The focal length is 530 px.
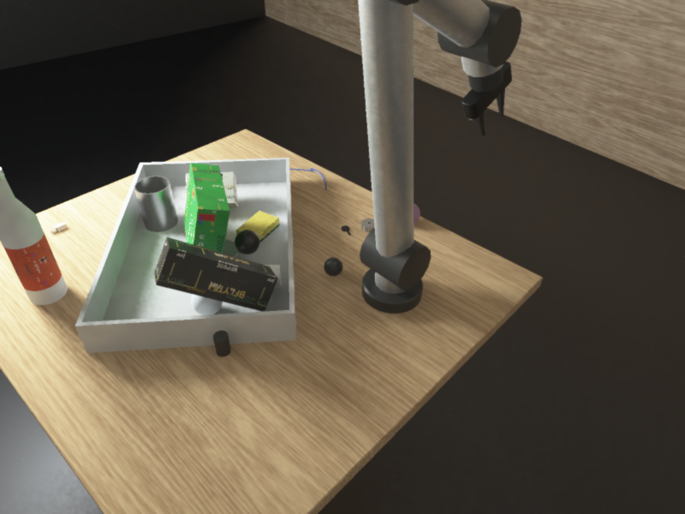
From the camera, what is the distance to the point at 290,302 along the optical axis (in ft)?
3.38

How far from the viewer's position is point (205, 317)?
997 millimetres

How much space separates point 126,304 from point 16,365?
22.3 centimetres

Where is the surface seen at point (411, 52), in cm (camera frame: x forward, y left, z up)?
(77.7, -10.0, 29.7)

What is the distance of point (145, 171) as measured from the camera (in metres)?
1.45

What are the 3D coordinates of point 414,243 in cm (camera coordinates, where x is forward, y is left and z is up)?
(105.1, -14.2, 2.6)

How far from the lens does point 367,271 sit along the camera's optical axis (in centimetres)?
116.8

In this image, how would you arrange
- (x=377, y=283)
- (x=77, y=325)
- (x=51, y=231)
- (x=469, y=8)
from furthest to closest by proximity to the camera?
1. (x=51, y=231)
2. (x=377, y=283)
3. (x=77, y=325)
4. (x=469, y=8)

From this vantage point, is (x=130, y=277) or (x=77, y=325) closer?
(x=77, y=325)

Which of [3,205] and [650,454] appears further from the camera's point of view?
[650,454]

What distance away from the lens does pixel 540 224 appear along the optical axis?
249.8 cm

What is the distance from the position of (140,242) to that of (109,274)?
0.17 meters

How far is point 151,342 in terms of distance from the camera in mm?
1021

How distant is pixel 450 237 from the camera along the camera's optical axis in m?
1.32

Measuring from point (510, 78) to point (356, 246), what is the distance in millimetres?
500

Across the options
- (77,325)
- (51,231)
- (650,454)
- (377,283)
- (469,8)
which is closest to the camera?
(469,8)

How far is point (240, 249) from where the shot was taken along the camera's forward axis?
1198mm

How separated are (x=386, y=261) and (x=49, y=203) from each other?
7.105 feet

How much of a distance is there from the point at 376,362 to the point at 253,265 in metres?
0.31

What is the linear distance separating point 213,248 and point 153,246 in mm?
238

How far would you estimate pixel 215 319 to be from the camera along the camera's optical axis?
3.276 ft

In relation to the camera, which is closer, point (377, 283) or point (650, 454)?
point (377, 283)

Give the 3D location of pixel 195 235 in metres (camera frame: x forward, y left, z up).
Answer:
(1.090, 0.300, 0.045)
